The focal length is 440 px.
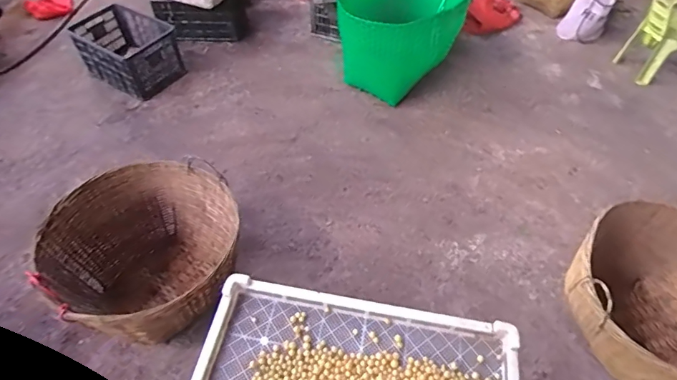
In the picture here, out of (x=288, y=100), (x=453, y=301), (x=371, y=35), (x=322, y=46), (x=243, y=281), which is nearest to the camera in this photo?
(x=243, y=281)

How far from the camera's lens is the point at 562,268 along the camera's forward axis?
1615 millimetres

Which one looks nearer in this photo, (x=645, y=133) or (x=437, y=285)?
(x=437, y=285)

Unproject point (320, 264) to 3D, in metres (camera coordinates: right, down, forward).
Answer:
(-0.066, 0.271, 1.605)

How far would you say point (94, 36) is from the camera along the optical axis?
2.00 metres

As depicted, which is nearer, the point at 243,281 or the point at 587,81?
the point at 243,281

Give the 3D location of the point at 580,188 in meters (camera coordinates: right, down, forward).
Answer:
(1.015, -0.007, 1.859)

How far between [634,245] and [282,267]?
1222 millimetres

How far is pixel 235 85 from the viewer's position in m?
2.13

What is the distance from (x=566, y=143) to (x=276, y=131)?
1.30m

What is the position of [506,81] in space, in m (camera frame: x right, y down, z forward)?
(0.847, -0.551, 2.240)

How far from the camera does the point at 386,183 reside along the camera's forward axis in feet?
6.07

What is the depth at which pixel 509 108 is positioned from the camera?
2.13 m

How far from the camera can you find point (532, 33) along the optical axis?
2449mm

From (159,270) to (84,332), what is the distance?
28.9 centimetres

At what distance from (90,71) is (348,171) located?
1240 millimetres

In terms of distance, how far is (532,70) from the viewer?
2277mm

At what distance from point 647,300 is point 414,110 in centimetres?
119.7

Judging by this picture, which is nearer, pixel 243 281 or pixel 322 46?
pixel 243 281

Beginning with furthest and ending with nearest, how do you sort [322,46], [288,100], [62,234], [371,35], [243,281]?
[322,46], [288,100], [371,35], [62,234], [243,281]

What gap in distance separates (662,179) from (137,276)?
2140 mm

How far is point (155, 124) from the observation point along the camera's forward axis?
1.96m

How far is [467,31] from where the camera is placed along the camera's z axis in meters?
2.41
